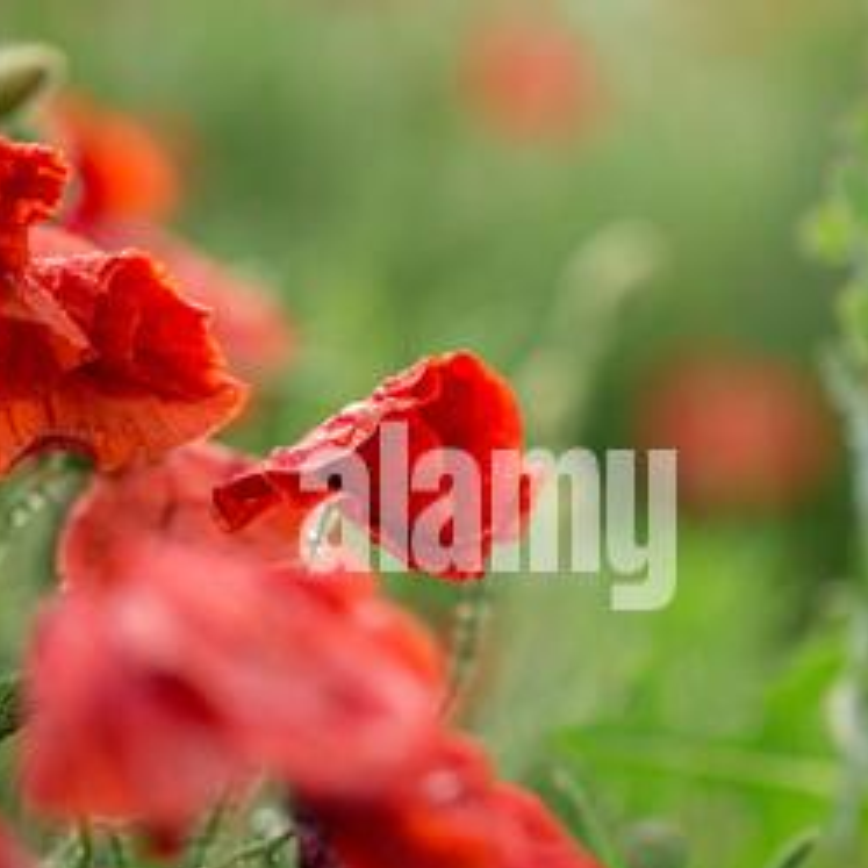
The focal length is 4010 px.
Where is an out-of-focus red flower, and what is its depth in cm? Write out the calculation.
Pixel: (221, 688)
Endpoints: (29, 705), (440, 671)
Size in pixels = √((440 - 29)² + (705 - 671)²) = 412 px
Real size ≈ 5.4 cm
Distance from the camera = focal length × real size / size in pixels = 4010 × 5.4 / 412 = 52.6 cm
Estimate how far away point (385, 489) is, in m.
0.655
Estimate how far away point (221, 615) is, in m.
0.528
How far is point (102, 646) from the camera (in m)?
0.523
